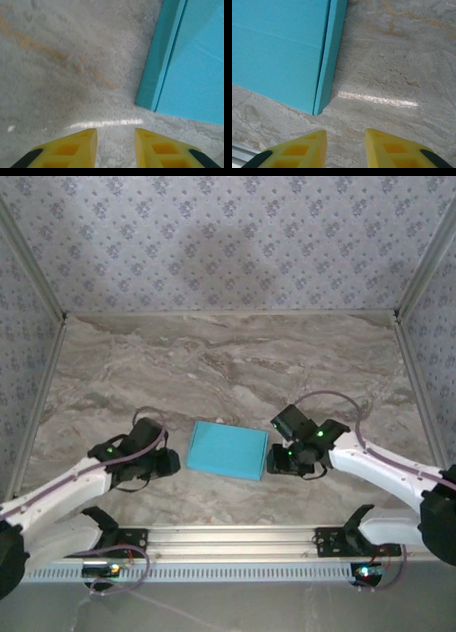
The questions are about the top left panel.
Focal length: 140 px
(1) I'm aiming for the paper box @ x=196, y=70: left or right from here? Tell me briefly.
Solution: Aligning the TCP with the paper box @ x=196, y=70 requires a shift to the right.
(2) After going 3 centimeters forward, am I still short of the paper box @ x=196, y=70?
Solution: yes
